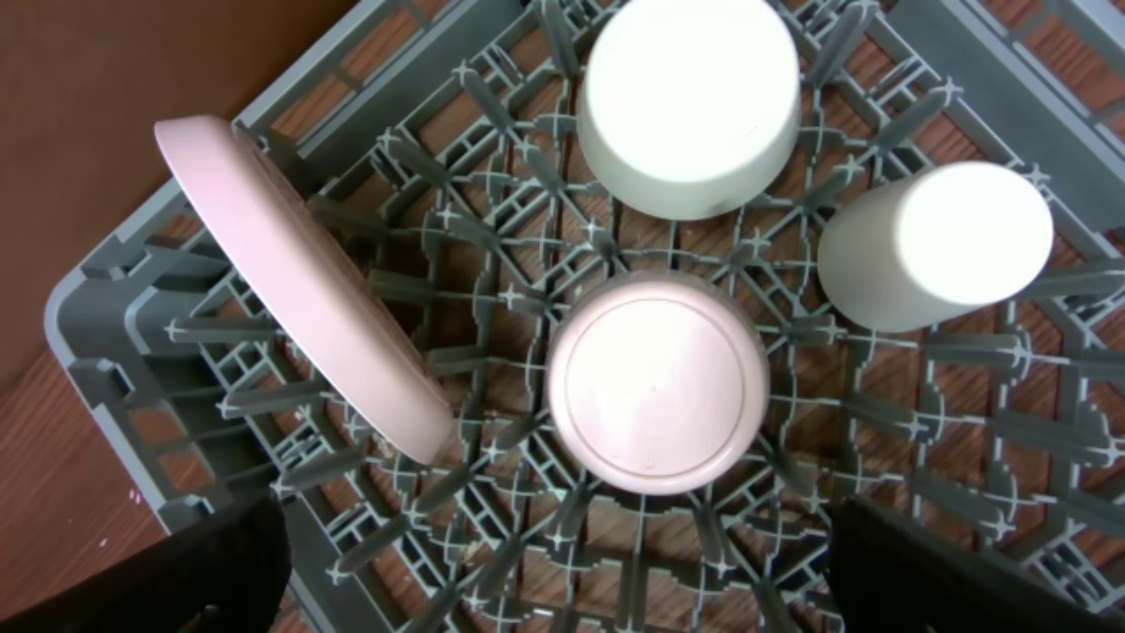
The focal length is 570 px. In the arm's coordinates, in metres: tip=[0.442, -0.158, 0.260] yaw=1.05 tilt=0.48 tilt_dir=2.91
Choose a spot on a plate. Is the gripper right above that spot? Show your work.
Plate: pixel (301, 289)
Going straight down, the gripper lands at: (614, 402)
Error right in the picture ≈ -0.095 m
Error up in the picture ≈ 0.046 m
Picture right, in the arm's axes = (cos(yaw), sin(yaw)) = (cos(1.05), sin(1.05)) = (0.498, 0.867)
Picture up, in the arm's axes = (-sin(yaw), cos(yaw)) = (-0.867, 0.498)
Move = error right × picture right + error up × picture up = -0.095 × (0.498, 0.867) + 0.046 × (-0.867, 0.498) = (-0.087, -0.059) m
New position = tip + move = (0.442, -0.158) + (-0.087, -0.059) = (0.355, -0.217) m
Length of the move = √((-0.087)² + (-0.059)²) = 0.105 m
Lined up (within 0.02 m)? 0.105 ≥ 0.02, so no
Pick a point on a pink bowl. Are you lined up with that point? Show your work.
Pink bowl: pixel (660, 387)
Going straight down, the gripper lands at: (614, 402)
Error right in the picture ≈ 0.020 m
Error up in the picture ≈ 0.007 m
Picture right, in the arm's axes = (cos(yaw), sin(yaw)) = (cos(1.05), sin(1.05)) = (0.498, 0.867)
Picture up, in the arm's axes = (-sin(yaw), cos(yaw)) = (-0.867, 0.498)
Move = error right × picture right + error up × picture up = 0.020 × (0.498, 0.867) + 0.007 × (-0.867, 0.498) = (0.004, 0.021) m
New position = tip + move = (0.442, -0.158) + (0.004, 0.021) = (0.446, -0.137) m
Length of the move = √(0.004² + 0.021²) = 0.021 m
Lined up (within 0.02 m)? 0.021 ≥ 0.02, so no
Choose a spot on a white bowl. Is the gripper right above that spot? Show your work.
White bowl: pixel (684, 97)
Going straight down, the gripper lands at: (614, 402)
Error right in the picture ≈ 0.033 m
Error up in the picture ≈ 0.142 m
Picture right, in the arm's axes = (cos(yaw), sin(yaw)) = (cos(1.05), sin(1.05)) = (0.498, 0.867)
Picture up, in the arm's axes = (-sin(yaw), cos(yaw)) = (-0.867, 0.498)
Move = error right × picture right + error up × picture up = 0.033 × (0.498, 0.867) + 0.142 × (-0.867, 0.498) = (-0.107, 0.099) m
New position = tip + move = (0.442, -0.158) + (-0.107, 0.099) = (0.335, -0.059) m
Length of the move = √((-0.107)² + 0.099²) = 0.146 m
Lined up (within 0.02 m)? 0.146 ≥ 0.02, so no
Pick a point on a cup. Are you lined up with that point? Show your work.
Cup: pixel (930, 247)
Going straight down, the gripper lands at: (614, 402)
Error right in the picture ≈ 0.127 m
Error up in the picture ≈ 0.067 m
Picture right, in the arm's axes = (cos(yaw), sin(yaw)) = (cos(1.05), sin(1.05)) = (0.498, 0.867)
Picture up, in the arm's axes = (-sin(yaw), cos(yaw)) = (-0.867, 0.498)
Move = error right × picture right + error up × picture up = 0.127 × (0.498, 0.867) + 0.067 × (-0.867, 0.498) = (0.005, 0.143) m
New position = tip + move = (0.442, -0.158) + (0.005, 0.143) = (0.447, -0.015) m
Length of the move = √(0.005² + 0.143²) = 0.143 m
Lined up (within 0.02 m)? 0.143 ≥ 0.02, so no
